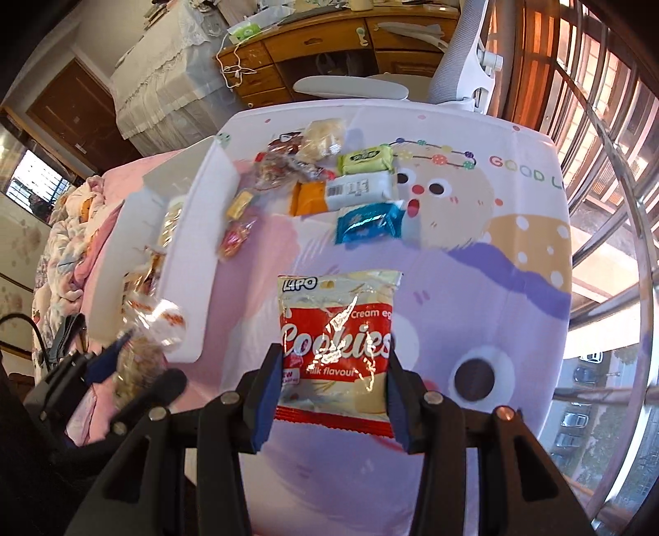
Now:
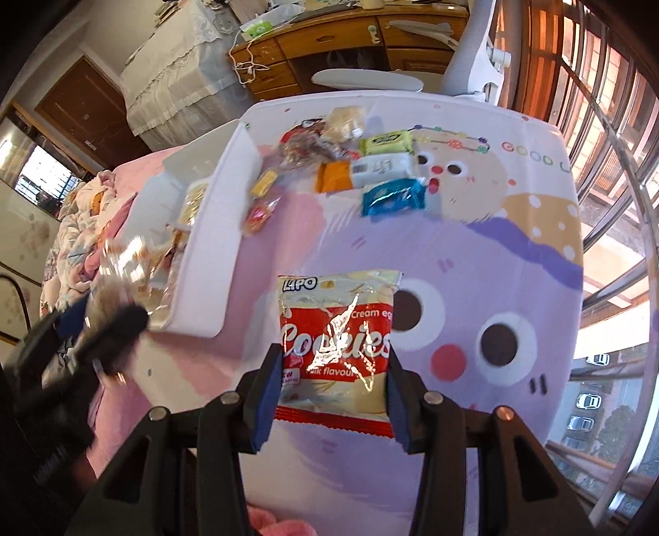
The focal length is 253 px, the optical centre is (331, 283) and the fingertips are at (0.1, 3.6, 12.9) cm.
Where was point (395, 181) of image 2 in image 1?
[371, 206]
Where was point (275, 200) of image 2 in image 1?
[251, 222]
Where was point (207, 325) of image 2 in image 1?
[186, 351]
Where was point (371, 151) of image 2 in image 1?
[348, 171]
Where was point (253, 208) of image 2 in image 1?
[228, 230]
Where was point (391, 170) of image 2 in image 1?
[368, 192]
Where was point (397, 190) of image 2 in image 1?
[371, 217]
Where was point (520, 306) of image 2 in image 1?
[500, 339]
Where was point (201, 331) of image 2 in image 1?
[180, 356]
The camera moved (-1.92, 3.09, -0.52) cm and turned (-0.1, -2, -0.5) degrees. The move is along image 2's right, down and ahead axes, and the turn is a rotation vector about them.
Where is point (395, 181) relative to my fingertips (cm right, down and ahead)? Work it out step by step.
Match in image 1: (371, 206)
Lens distortion: too large to triangulate
Depth ~ 25.2 cm
Right of the camera ~ 7.0 cm
Down from the camera ~ -11.1 cm
Offset = (right, down, depth) - fingertips = (7.0, -11.1, 25.2) - (0.1, 3.6, 12.9) = (6.9, -14.7, 12.3) cm
Would the fingertips close on that exact spot? no
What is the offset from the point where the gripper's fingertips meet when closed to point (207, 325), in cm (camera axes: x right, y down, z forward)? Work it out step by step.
Match in image 1: (186, 351)
Lens distortion: too large to triangulate
Depth ~ 26.1 cm
Right of the camera ~ -14.1 cm
Down from the camera ~ 4.8 cm
Offset = (right, down, depth) - fingertips = (-14.1, 4.8, 26.1) - (0.1, 3.6, 12.9) = (-14.2, 1.2, 13.2) cm
Would the fingertips close on that exact spot? no
